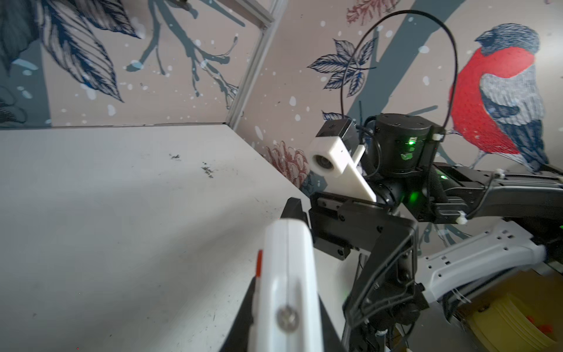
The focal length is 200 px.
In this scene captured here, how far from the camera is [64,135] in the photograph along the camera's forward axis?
0.42 m

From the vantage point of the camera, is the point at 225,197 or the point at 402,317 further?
the point at 225,197

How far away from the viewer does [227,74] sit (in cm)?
76.1

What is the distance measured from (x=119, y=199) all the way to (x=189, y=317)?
9.65 inches

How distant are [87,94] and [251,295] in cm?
63.1

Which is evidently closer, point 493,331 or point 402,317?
point 402,317

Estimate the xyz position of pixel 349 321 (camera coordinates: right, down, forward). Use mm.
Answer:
(48, 97, 137)

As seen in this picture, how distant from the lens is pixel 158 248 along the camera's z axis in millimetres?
348

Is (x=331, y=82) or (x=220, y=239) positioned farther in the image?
(x=331, y=82)

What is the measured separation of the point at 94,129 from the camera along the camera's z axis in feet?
1.57

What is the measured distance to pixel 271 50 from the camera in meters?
0.77

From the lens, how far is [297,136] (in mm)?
783

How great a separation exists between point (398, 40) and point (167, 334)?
0.80 meters

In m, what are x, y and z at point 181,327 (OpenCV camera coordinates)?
(-0.141, 0.208, 0.283)

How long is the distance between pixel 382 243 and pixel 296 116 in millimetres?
657

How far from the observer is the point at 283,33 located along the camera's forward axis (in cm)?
72.8

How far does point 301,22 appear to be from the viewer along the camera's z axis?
690mm

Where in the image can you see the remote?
(286,274)
